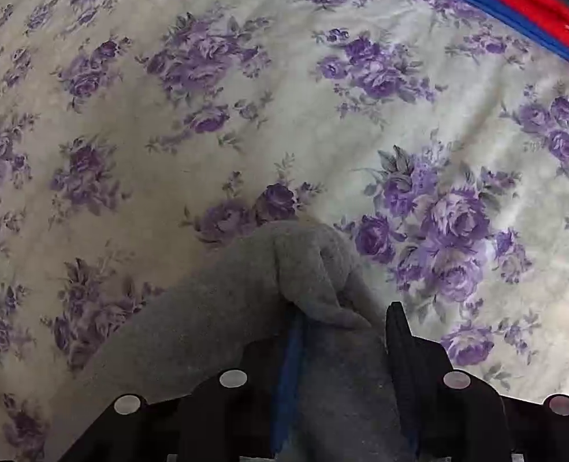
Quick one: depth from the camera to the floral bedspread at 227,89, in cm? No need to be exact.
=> 16
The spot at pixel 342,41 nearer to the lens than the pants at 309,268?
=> no
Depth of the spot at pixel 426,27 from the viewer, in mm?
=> 163
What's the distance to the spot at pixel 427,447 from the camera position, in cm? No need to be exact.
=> 6
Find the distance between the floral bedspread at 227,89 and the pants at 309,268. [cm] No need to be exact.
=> 10
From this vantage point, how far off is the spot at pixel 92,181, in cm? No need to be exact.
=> 16
